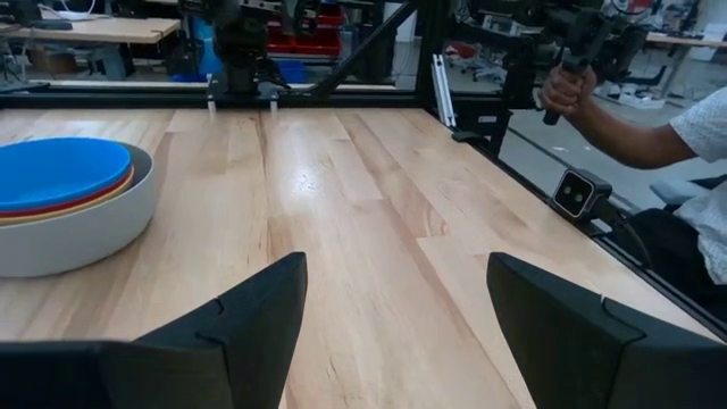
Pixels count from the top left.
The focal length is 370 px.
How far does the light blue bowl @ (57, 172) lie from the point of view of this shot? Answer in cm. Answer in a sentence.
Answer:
Its depth is about 35.3 cm.
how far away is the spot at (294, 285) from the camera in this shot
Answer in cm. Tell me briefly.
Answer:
Close to 9.3 cm.
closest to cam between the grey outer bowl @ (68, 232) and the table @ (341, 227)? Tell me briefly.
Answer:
The grey outer bowl, it seems.
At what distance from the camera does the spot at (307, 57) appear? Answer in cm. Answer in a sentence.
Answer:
Its depth is about 518.1 cm.
